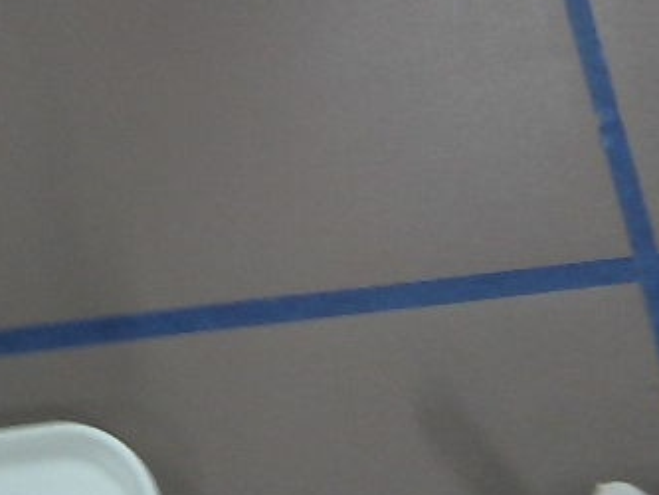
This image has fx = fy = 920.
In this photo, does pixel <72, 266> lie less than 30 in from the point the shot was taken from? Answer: yes
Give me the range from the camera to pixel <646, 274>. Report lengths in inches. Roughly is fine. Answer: about 15 in
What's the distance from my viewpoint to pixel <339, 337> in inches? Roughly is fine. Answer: about 14 in
